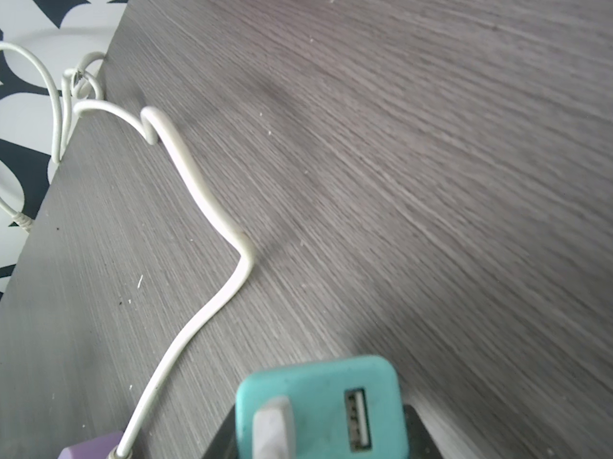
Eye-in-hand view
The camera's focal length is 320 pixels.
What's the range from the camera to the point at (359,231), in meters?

0.141 m.

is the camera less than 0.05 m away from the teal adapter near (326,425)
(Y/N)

N.

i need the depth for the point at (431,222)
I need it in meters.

0.121 m.

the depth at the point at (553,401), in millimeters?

89 mm.

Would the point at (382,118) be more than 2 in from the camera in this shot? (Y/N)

Y.

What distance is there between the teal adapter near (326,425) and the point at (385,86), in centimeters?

13.0 cm.

